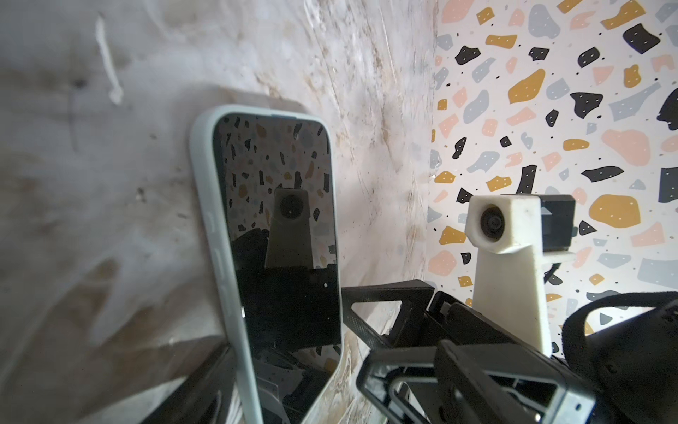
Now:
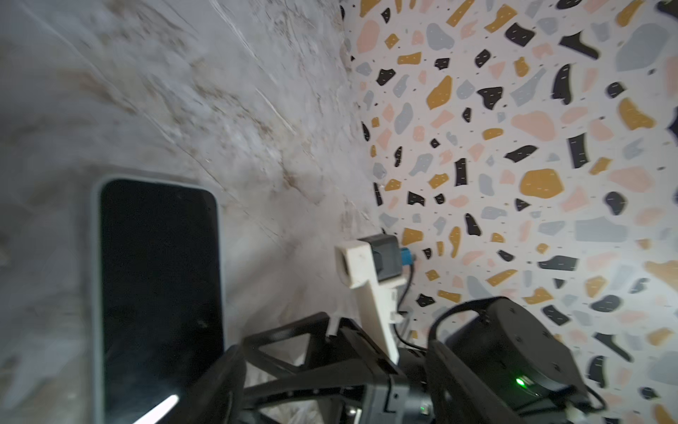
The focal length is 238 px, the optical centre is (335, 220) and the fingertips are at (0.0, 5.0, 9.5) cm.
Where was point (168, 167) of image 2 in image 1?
[304, 56]
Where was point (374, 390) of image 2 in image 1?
[564, 395]
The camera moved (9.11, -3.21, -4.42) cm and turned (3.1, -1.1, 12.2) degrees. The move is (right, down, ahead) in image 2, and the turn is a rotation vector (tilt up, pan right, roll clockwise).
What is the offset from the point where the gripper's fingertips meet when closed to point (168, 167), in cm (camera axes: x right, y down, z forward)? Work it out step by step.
Match in image 1: (304, 56)
Lens distortion: small
With the camera's turn undone = (304, 56) rotated by (-3.1, 1.1, -12.2) degrees = (278, 84)
Shift in x = 278 - 168 = 110 px
Pixels from centre = 278 - 335 = -57 px
Depth = (focal length * move right - pixels from centre * move ahead) / shift = (238 * 9.11 - (-57) * (-4.42)) / 110 = (2168.18 - 251.94) / 110 = 1916.24 / 110 = 17.4 cm
Right of the camera: about -12.1 cm
Down from the camera: about -3.7 cm
From the fingertips = (right, down, depth) - fingertips = (-12.1, -3.7, 17.4) - (0.0, 5.0, 9.5) = (-12.1, -8.7, 7.9) cm
Between the fingers? no
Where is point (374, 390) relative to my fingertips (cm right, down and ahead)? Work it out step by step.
Match in image 1: (564, 395)
Lens distortion: small
With the camera's turn undone = (564, 395) rotated by (-3.1, 1.1, -12.2) degrees = (617, 362)
Shift in x = 617 - 374 = 243 px
Pixels from centre = 617 - 335 = 282 px
Depth = (focal length * move right - pixels from centre * move ahead) / shift = (238 * 9.11 - 282 * (-4.42)) / 243 = (2168.18 - (-1246.44)) / 243 = 3414.62 / 243 = 14.1 cm
Right of the camera: about 2.3 cm
Down from the camera: about 9.4 cm
From the fingertips = (right, down, depth) - fingertips = (2.3, 9.4, 14.1) - (0.0, 5.0, 9.5) = (2.3, 4.4, 4.6) cm
Between the fingers? no
